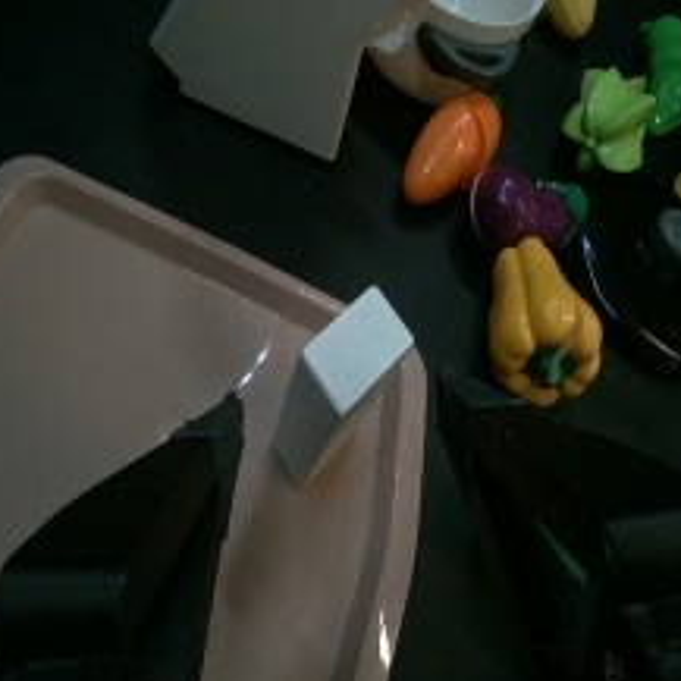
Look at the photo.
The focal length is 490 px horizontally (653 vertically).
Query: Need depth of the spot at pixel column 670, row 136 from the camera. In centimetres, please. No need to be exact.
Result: 39 centimetres
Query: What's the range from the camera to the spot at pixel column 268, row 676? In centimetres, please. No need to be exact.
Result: 19 centimetres
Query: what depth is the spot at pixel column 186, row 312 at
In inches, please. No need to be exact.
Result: 9 inches
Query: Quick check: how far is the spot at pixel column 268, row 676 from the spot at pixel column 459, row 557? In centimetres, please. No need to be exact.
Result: 9 centimetres
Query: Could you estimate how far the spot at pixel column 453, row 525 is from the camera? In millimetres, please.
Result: 233 millimetres
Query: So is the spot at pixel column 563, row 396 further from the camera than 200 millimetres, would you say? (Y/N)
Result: Y
